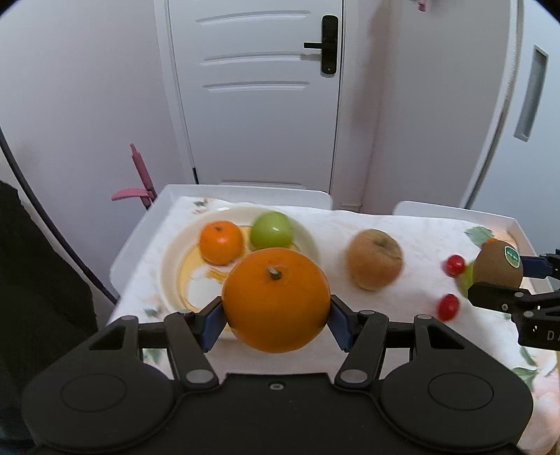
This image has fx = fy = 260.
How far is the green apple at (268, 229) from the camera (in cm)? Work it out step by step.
Physical span: about 5.0 cm
Edge pixels: (250, 231), (291, 228)
Apparent span = sqrt((291 - 250)^2 + (231 - 228)^2) = 41 px
Distance from the camera = focal length * physical span / apparent span = 260 * 5.0 / 41 = 31.7 cm
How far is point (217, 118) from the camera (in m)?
1.162
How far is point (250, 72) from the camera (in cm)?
98.5
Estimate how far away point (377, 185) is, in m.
1.117
